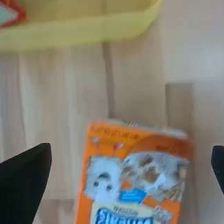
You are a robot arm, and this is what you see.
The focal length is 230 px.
To point the jaws dead-on at the small orange snack box at 135,186, how much should they move horizontally and vertically in the tool frame in inches? Round it.

Right: 0 in and down: 2 in.

Suppose you drive the end effector forward by 3 in. Would you still come up short of the small orange snack box at 135,186? Reply YES or NO.

NO.

